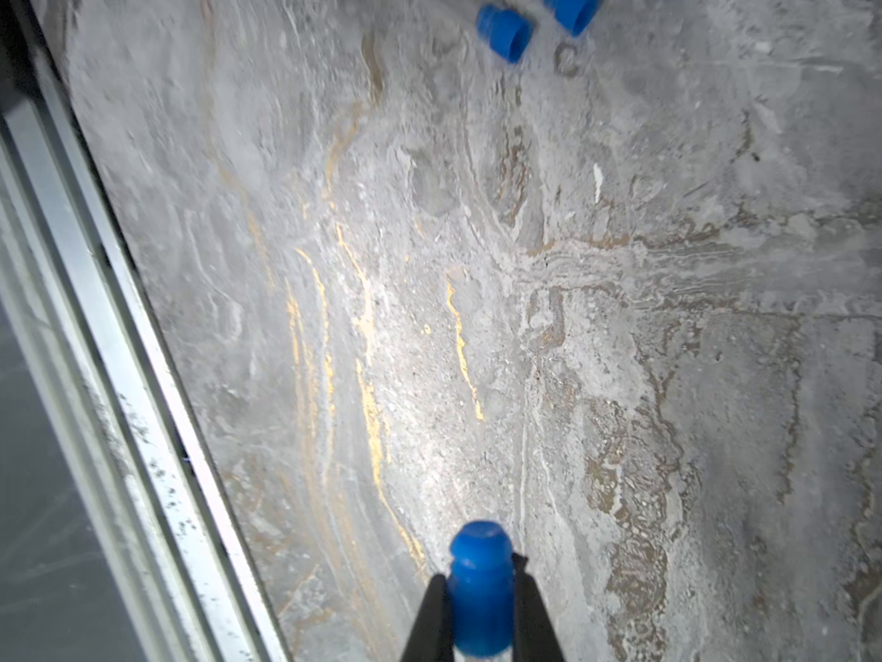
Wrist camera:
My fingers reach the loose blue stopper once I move 0.3 centimetres to the left, 1.1 centimetres up and 0.6 centimetres back.
